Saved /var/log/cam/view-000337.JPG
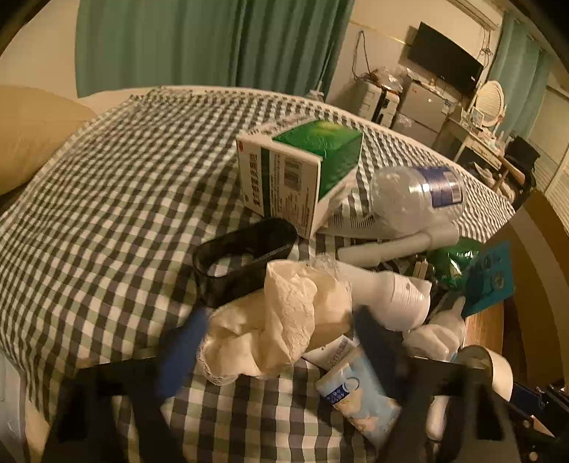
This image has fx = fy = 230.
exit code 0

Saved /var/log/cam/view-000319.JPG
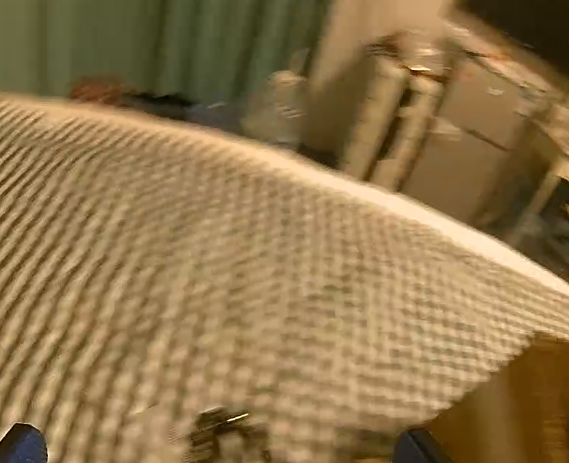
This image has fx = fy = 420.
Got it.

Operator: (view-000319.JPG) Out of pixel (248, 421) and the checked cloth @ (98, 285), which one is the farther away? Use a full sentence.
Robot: Comparing how far pixel (248, 421) and the checked cloth @ (98, 285) are from the camera, the farther is the checked cloth @ (98, 285).
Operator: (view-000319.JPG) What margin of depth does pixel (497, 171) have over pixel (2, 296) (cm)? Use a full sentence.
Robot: Relative to the camera, pixel (497, 171) is deeper than pixel (2, 296) by 146.4 cm.
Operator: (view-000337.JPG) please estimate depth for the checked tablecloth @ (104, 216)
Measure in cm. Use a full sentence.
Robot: The depth of the checked tablecloth @ (104, 216) is 17.7 cm.
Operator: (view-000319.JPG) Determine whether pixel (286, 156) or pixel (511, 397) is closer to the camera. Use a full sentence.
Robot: The nearer to the camera, of pixel (286, 156) and pixel (511, 397), is pixel (511, 397).
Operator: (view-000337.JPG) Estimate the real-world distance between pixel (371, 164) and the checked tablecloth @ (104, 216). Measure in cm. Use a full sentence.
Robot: The straight-line distance between pixel (371, 164) and the checked tablecloth @ (104, 216) is 36.5 cm.
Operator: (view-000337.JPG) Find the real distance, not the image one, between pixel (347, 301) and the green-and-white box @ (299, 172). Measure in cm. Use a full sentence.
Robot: From pixel (347, 301) to the green-and-white box @ (299, 172) it is 9.2 cm.
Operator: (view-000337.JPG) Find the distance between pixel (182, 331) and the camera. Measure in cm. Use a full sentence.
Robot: Pixel (182, 331) lies at roughly 7.7 cm from the camera.
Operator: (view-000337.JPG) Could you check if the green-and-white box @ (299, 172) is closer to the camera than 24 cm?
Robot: yes
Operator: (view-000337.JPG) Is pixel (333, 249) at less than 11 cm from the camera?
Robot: no
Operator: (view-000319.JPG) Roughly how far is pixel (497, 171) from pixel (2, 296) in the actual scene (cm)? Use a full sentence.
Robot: The straight-line distance between pixel (497, 171) and pixel (2, 296) is 195.3 cm.
